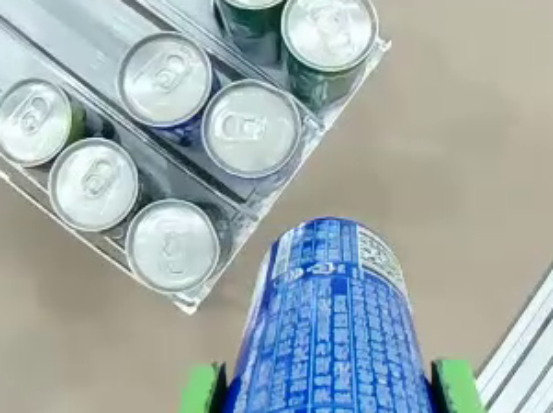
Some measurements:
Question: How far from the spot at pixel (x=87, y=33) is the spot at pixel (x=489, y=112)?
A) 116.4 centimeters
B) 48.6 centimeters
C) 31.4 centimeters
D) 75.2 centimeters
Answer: C

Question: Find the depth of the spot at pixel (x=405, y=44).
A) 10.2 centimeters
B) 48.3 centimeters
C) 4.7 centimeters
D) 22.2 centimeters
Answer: B

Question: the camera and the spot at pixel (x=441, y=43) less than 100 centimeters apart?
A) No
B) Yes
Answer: B

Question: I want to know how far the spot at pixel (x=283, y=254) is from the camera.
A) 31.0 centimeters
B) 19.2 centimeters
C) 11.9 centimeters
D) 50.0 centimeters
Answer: B

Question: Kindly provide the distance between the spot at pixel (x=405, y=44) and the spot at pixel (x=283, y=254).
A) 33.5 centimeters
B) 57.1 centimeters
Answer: A

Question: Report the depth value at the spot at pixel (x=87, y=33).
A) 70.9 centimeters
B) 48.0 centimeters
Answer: B

